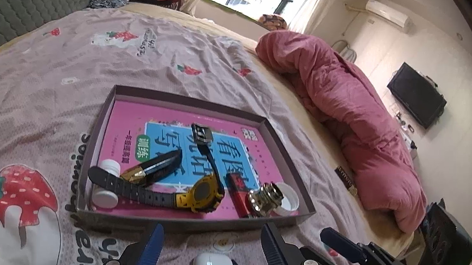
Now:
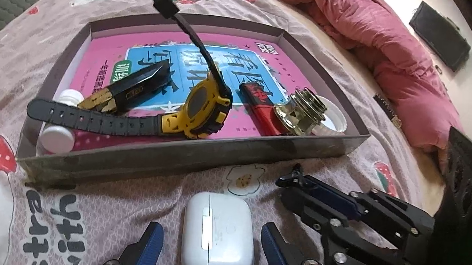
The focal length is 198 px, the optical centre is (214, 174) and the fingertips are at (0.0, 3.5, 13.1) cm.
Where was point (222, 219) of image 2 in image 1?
out of view
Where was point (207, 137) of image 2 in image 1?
[205, 215]
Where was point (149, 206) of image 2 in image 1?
[165, 253]
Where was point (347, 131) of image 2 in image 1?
[298, 209]
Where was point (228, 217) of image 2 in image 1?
out of view
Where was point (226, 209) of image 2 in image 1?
[219, 263]
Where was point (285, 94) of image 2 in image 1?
[257, 180]
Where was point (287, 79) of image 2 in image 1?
[260, 165]
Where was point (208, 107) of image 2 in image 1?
[210, 198]
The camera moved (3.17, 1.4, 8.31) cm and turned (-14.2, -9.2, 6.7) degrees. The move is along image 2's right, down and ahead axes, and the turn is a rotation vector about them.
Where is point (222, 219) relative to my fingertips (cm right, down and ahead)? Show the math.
In image 1: out of view, so can't triangulate
Depth ≈ 11.6 cm
Right of the camera = (x - centre x) · depth / focal length = (222 - 214) · 11.6 / 198 = 0.5 cm
Down from the camera = (y - centre y) · depth / focal length = (219 - 174) · 11.6 / 198 = 2.6 cm
Offset = (right, down, depth) - fingertips = (0.5, 2.6, 11.6) - (0.0, 3.5, 13.1) = (0.5, -0.9, -1.5) cm
Between the fingers? maybe
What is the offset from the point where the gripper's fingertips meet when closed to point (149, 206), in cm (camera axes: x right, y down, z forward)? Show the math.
In image 1: (165, 253)
Lens distortion: small
With the camera's turn undone = (165, 253) rotated by (14.2, 9.2, -6.7) degrees = (206, 202)
Disparity in x = 206 - 149 = 57 px
Pixels from centre = 206 - 214 = -8 px
Depth = (focal length · move right - pixels from centre · move ahead) / disparity = (198 · 3.17 - (-8) · 8.31) / 57 = (627.66 - (-66.48)) / 57 = 694.14 / 57 = 12.2 cm
Right of the camera ≈ -4.2 cm
Down from the camera ≈ 2.1 cm
Offset = (right, down, depth) - fingertips = (-4.2, 2.1, 12.2) - (0.0, 3.5, 13.1) = (-4.2, -1.4, -0.9) cm
Between the fingers? maybe
